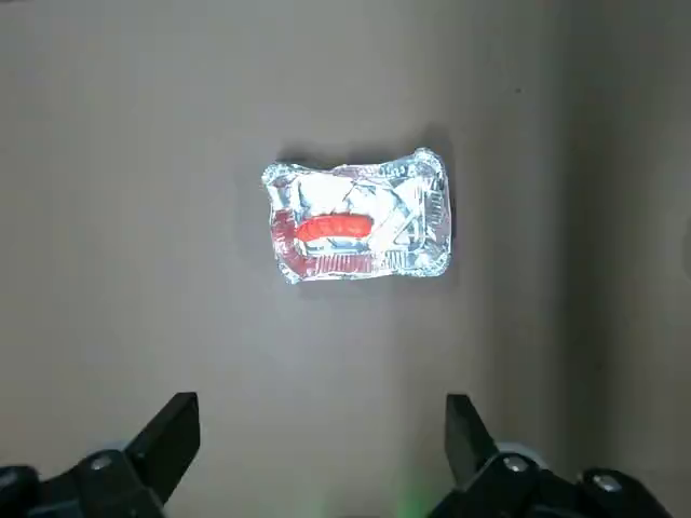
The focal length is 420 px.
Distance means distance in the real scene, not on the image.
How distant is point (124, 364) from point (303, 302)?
0.991ft

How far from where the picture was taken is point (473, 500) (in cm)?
7.8

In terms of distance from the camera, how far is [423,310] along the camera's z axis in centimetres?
58.8

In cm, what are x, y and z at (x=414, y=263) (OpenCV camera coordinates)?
(8.6, -0.1, 54.5)

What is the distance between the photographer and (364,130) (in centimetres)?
53.7

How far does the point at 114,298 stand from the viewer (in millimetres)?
617

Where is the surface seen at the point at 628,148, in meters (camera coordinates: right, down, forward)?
(0.351, -0.146, 0.518)

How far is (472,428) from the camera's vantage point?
0.115 metres

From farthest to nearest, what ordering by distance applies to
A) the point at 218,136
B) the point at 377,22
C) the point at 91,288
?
the point at 91,288
the point at 218,136
the point at 377,22

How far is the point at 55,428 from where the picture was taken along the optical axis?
26.72 inches

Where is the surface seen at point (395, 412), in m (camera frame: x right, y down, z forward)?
(0.072, 0.222, 0.627)

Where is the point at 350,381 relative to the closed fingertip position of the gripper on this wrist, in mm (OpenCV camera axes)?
(13, 122, 465)

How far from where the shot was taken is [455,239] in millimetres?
560

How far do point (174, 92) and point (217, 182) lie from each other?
0.127 m

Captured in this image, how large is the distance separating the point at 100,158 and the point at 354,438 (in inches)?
21.48

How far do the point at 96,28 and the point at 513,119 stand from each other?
0.541 m

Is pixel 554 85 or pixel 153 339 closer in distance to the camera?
pixel 554 85

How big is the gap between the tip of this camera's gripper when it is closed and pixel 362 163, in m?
0.432

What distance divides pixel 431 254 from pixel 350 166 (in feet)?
0.497

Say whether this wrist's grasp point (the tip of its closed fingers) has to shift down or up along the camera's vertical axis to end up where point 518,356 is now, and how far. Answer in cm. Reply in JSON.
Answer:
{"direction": "down", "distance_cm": 8.0}

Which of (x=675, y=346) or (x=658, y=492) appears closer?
(x=675, y=346)

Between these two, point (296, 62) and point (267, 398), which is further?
point (267, 398)

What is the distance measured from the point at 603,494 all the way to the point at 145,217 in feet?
2.007

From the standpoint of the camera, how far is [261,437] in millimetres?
654

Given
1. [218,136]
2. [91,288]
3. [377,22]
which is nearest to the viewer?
[377,22]

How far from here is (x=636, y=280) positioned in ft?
1.824

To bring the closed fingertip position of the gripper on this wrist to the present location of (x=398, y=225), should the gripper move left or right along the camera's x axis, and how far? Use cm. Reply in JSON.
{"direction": "right", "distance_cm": 7.7}
